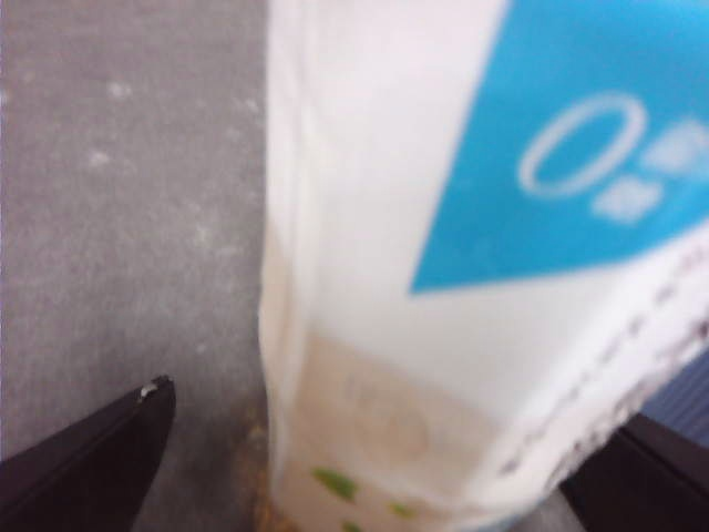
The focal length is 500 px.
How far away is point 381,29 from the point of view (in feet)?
0.218

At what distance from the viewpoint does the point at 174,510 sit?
16.1 cm

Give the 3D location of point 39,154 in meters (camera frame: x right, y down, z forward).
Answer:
(-0.169, -0.059, 0.264)

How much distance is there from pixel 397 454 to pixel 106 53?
0.370m

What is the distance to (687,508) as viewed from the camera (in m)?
0.076

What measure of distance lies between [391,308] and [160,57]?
1.189 feet

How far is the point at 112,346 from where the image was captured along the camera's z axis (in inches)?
7.72

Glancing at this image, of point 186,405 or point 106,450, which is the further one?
point 186,405

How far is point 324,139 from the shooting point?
6.5 cm

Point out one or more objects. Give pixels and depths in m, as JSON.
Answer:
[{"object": "bottle", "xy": [443, 278], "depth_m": 0.052}]

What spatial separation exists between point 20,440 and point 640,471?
0.183 metres

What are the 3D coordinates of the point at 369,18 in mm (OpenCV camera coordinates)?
(1, -33, 68)

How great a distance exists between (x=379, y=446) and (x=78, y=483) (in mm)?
57

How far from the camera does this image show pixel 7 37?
0.341m

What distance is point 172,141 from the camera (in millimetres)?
289

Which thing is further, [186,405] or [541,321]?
[186,405]

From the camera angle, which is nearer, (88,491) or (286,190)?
(286,190)

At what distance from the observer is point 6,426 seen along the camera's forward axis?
17.0 centimetres
